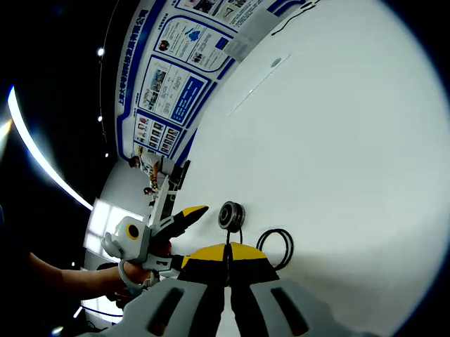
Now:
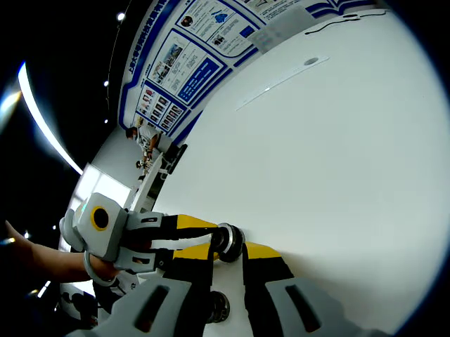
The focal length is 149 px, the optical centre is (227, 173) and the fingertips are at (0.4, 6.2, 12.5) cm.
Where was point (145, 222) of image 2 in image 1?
[163, 224]
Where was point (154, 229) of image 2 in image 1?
[170, 227]
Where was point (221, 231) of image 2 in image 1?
[225, 207]
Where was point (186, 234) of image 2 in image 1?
[192, 218]
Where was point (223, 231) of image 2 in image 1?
[227, 207]
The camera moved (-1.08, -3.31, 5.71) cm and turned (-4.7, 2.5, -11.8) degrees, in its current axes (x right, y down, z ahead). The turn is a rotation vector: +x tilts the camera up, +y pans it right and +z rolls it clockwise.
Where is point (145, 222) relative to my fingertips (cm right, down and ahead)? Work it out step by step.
Same point in image 1: (163, 224)
Lens distortion: too large to triangulate
Depth: about 16.2 cm
Right of the camera: about -10.4 cm
Down from the camera: about 6.3 cm
Offset = (right, down, depth) - fingertips = (-10.4, 6.3, 16.2) - (0.4, 6.2, 12.5) = (-10.8, 0.1, 3.7) cm
Between the fingers? no
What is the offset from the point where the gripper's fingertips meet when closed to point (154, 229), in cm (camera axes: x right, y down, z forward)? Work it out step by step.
Same point in image 1: (170, 227)
Lens distortion: too large to triangulate
Depth: about 15.2 cm
Right of the camera: about -8.7 cm
Down from the camera: about 6.7 cm
Offset = (right, down, depth) - fingertips = (-8.7, 6.7, 15.2) - (0.4, 6.2, 12.5) = (-9.1, 0.5, 2.7) cm
Between the fingers? no
